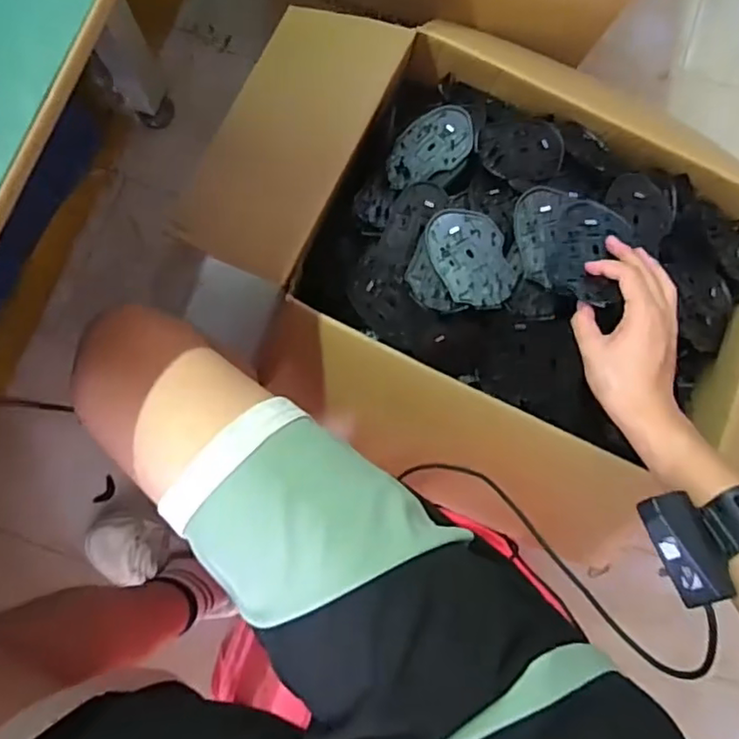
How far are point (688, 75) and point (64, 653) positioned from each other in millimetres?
1324

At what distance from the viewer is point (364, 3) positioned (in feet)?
2.605

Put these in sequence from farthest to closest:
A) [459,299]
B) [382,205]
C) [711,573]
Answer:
[382,205]
[459,299]
[711,573]

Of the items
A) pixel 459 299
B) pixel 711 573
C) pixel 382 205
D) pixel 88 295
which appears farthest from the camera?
pixel 88 295

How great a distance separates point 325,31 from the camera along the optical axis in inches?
28.64

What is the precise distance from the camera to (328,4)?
0.802m

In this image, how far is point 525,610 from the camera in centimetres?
47.0

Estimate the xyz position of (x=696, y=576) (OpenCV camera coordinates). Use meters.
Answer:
(0.212, 0.131, 0.414)

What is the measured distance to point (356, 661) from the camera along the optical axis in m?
0.419

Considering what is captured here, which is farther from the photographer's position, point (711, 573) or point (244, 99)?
point (244, 99)

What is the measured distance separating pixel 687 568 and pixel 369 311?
1.252 ft

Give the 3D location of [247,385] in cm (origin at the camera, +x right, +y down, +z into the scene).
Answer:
(-9.4, 1.0, 47.2)

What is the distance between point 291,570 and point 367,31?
66.2 cm

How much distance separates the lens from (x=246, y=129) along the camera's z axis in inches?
28.74

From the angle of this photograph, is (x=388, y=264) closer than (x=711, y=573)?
No

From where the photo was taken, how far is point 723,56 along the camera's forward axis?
1112 mm

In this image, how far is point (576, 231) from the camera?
0.573 meters

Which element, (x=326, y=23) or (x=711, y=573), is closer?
(x=711, y=573)

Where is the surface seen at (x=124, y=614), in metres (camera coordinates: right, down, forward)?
(-0.273, 0.267, 0.716)

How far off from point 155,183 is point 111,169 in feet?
0.241

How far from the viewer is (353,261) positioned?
68.2 cm

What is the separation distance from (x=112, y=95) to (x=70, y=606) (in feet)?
2.425

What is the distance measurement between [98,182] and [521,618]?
92.8 centimetres
